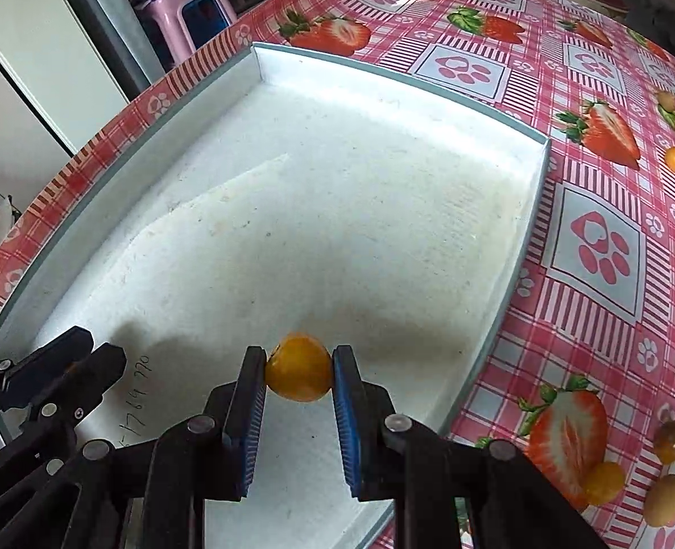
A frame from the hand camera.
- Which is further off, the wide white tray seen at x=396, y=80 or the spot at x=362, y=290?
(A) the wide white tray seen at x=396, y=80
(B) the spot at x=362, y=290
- A
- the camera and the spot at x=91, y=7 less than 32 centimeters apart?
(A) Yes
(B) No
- B
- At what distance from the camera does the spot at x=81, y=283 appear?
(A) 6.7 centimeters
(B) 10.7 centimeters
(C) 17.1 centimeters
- C
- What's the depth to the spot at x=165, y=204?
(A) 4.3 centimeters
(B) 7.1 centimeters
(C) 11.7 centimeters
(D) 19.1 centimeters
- D
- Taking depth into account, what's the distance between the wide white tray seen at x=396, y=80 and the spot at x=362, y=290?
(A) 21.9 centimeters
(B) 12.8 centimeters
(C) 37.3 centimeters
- B
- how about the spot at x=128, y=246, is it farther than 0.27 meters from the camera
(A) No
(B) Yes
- A
